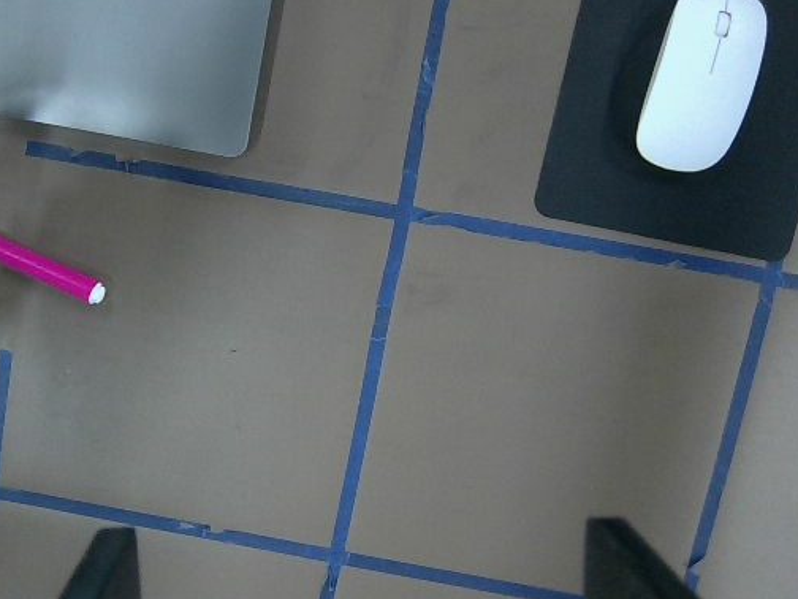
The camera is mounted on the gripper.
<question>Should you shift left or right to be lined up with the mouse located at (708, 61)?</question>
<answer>right</answer>
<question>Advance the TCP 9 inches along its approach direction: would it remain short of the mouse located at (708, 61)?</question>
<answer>yep</answer>
